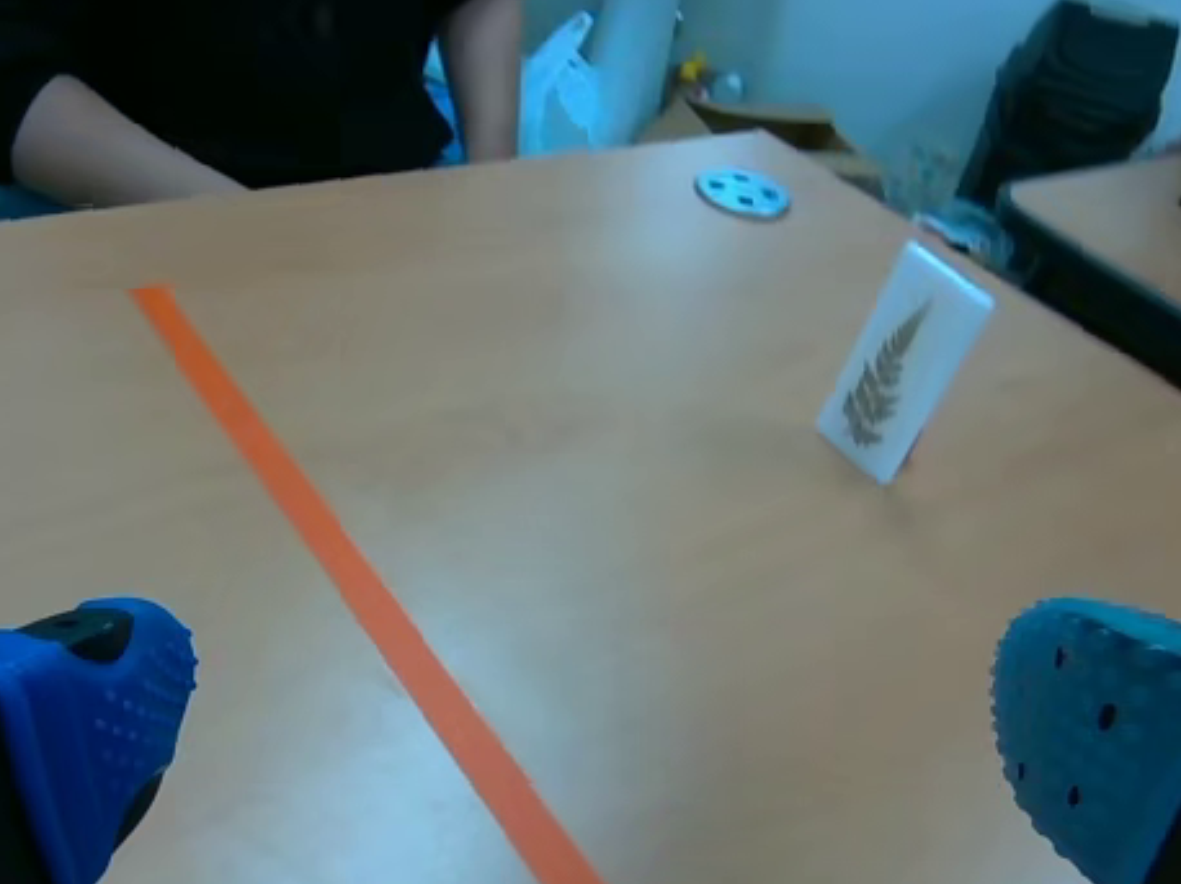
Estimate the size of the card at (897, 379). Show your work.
True size ≈ 10.7 cm
Edges: (856, 462), (953, 268)
Apparent size = √((953 - 856)² + (462 - 268)²) = 217 px
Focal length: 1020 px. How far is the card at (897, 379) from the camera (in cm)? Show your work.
Depth = focal length × true size / apparent size = 1020 × 10.7 / 217 = 50.3 cm
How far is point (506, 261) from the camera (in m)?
0.622
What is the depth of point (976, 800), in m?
0.404
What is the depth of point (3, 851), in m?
0.087
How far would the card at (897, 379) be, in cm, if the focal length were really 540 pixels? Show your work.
Depth = focal length × true size / apparent size = 540 × 10.7 / 217 = 26.6 cm
